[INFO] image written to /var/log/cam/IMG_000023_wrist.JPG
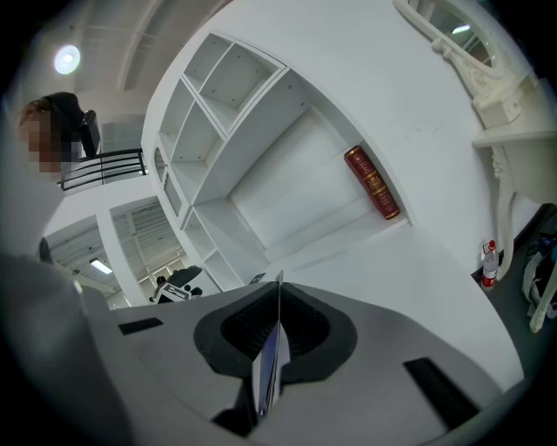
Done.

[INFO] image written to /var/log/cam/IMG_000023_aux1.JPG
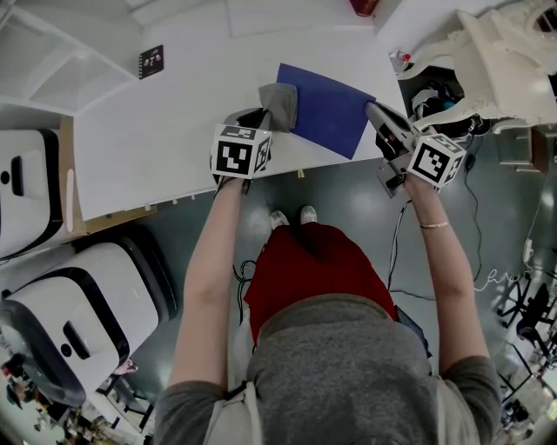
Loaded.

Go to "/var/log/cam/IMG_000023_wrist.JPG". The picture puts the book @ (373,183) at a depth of 0.306 meters.
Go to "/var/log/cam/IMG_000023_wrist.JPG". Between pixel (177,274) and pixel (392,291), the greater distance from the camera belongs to pixel (177,274).
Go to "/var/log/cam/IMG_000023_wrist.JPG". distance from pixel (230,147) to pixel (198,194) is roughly 0.287 meters
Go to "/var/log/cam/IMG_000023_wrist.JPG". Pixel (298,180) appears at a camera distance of 0.591 meters.
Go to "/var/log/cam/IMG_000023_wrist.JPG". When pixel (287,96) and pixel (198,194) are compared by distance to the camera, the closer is pixel (287,96).
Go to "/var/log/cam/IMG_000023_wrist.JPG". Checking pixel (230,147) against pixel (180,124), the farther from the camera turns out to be pixel (180,124).
